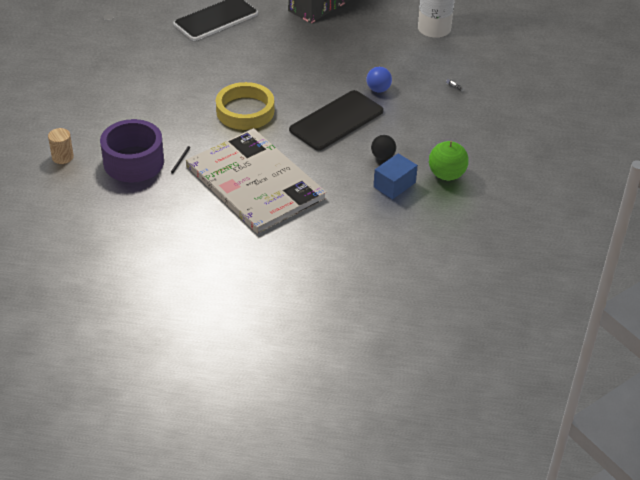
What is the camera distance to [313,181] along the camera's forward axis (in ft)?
5.92

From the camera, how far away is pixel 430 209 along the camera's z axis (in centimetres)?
178.5

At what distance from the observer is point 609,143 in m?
1.91

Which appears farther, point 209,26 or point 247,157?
point 209,26

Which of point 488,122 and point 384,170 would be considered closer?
point 384,170

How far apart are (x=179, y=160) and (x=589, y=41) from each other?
78.4cm

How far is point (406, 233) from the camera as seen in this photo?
1.75 m

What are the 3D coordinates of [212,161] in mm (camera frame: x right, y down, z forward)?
(-167, -122, 1833)

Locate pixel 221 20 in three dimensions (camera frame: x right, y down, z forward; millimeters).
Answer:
(-177, -394, 2118)

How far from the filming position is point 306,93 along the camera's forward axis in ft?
6.51

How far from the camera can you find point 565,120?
6.387 feet

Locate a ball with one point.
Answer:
[379, 79]

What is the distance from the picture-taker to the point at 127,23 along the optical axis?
6.954 ft

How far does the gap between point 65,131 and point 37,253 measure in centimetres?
22.7

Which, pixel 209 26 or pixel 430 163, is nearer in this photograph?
pixel 430 163

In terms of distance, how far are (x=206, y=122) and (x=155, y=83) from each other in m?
0.14

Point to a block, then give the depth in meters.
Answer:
[395,176], 1.782 meters

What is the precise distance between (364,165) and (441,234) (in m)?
0.19

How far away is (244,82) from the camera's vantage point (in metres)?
1.96
